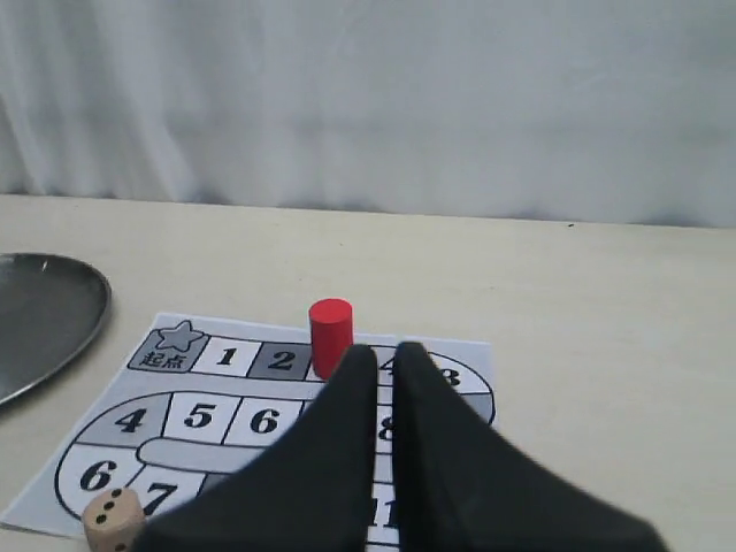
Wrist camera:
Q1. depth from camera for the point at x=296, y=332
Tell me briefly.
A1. Estimated at 50.1 cm.

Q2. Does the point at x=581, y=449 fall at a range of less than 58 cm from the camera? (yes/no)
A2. Yes.

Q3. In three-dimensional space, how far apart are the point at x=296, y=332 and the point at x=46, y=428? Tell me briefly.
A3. Estimated: 19.7 cm.

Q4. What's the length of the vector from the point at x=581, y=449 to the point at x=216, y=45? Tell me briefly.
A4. Around 55.2 cm, point to point.

